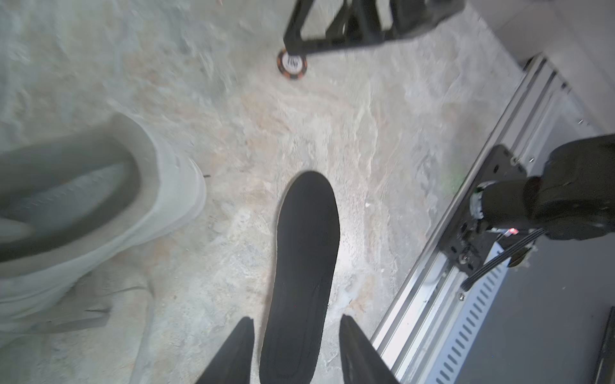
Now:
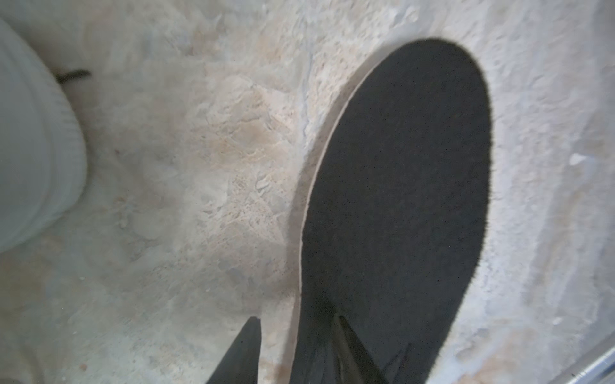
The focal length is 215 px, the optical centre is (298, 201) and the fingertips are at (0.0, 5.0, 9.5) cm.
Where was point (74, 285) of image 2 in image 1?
[183, 252]
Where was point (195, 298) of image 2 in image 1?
[233, 259]
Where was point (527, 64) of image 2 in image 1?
[343, 177]
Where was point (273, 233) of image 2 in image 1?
[266, 230]
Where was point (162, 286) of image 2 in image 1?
[220, 253]
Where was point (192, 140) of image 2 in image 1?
[239, 196]
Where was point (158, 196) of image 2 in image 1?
[224, 215]
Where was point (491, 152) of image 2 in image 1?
[337, 203]
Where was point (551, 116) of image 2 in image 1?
[355, 191]
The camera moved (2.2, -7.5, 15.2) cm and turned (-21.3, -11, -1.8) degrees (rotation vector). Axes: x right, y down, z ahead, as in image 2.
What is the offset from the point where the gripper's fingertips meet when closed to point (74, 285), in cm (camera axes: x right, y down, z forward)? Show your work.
In image 1: (183, 252)
Lens distortion: small
Corrected for the turn = (183, 252) rotated by (21.3, 11, 1.8) degrees = (233, 167)
Parallax in x = 233 - 74 = 159 px
Pixels from centre = 233 - 298 = -65 px
Depth = (focal length * move right - pixels from centre * move ahead) / parallax = (215 * 2.2 - (-65) * 15.2) / 159 = (473 - (-988)) / 159 = 1461 / 159 = 9.2 cm
Right of the camera: about -9.6 cm
Down from the camera: about 3.3 cm
From the fingertips = (right, down, depth) - fingertips = (-9.6, 3.3, 9.2) - (0.0, 5.0, 9.5) = (-9.6, -1.7, -0.3) cm
Between the fingers? no
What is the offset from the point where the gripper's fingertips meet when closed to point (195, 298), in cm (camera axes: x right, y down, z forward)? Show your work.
In image 1: (233, 259)
Lens distortion: small
Corrected for the turn = (233, 259) rotated by (21.3, 11, 1.8) degrees = (277, 175)
Parallax in y = 175 - 298 = -123 px
Pixels from centre = 175 - 201 = -26 px
Depth = (focal length * move down - pixels from centre * move ahead) / parallax = (215 * (-7.5) - (-26) * 15.2) / (-123) = (-1612.5 - (-395.2)) / (-123) = -1217.3 / (-123) = 9.9 cm
Right of the camera: about -4.7 cm
Down from the camera: about 4.2 cm
From the fingertips = (right, down, depth) - fingertips = (-4.7, 4.2, 9.9) - (0.0, 5.0, 9.5) = (-4.7, -0.8, 0.4) cm
Between the fingers? maybe
